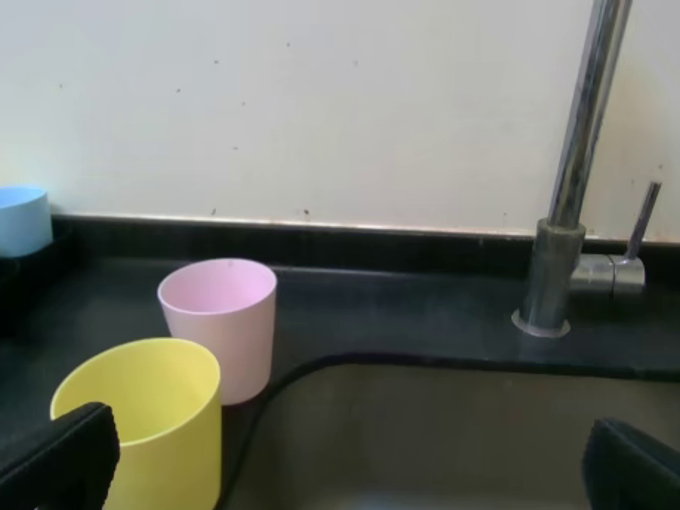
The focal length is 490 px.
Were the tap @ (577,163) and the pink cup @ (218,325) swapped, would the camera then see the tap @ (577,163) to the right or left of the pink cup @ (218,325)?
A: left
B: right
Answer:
A
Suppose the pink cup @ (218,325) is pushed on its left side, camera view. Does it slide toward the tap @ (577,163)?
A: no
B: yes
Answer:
B
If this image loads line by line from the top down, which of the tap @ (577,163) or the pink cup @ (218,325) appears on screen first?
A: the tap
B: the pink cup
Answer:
A
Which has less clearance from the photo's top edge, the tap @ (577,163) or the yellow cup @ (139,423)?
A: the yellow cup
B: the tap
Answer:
B
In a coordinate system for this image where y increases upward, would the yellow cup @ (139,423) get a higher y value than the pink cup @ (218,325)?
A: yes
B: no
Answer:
B
